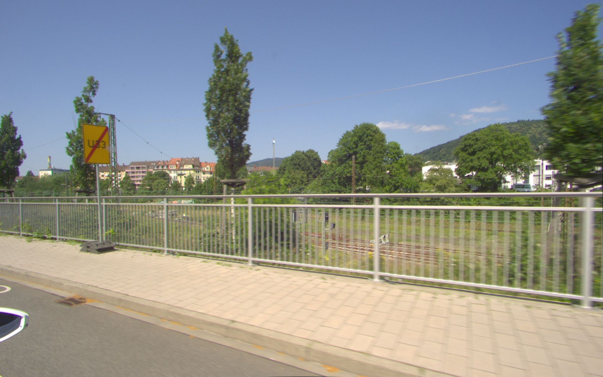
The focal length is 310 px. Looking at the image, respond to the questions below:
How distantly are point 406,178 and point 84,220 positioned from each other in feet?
249

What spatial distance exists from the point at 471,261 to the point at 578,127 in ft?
118

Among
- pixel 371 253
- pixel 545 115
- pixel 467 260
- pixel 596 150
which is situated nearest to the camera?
pixel 596 150

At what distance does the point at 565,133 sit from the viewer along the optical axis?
4537mm

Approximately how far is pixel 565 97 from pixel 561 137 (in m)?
0.56

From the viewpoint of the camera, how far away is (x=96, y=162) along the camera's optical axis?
7.39 meters

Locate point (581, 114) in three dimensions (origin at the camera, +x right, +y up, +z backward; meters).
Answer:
(3.96, 1.08, -4.36)

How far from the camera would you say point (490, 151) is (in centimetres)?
6759

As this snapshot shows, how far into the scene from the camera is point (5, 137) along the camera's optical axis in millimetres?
14594

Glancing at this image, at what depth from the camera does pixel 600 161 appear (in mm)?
4295

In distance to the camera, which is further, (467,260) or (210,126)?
(467,260)

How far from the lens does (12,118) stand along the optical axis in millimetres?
14941

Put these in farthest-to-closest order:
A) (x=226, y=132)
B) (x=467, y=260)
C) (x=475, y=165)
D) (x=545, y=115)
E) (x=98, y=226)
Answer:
(x=475, y=165) → (x=467, y=260) → (x=98, y=226) → (x=226, y=132) → (x=545, y=115)

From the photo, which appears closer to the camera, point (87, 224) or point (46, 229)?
point (87, 224)

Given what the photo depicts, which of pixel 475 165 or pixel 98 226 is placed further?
pixel 475 165

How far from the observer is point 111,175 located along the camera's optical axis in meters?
31.8

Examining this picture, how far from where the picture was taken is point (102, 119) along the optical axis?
11223 millimetres

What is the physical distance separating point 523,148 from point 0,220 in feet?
266

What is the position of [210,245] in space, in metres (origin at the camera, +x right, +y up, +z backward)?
(-2.30, -1.26, -7.80)

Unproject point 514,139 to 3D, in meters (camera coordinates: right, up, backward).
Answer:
(46.29, 11.45, -67.12)

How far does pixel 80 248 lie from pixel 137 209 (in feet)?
5.97

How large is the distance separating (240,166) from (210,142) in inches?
38.0

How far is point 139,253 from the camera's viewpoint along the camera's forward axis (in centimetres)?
726
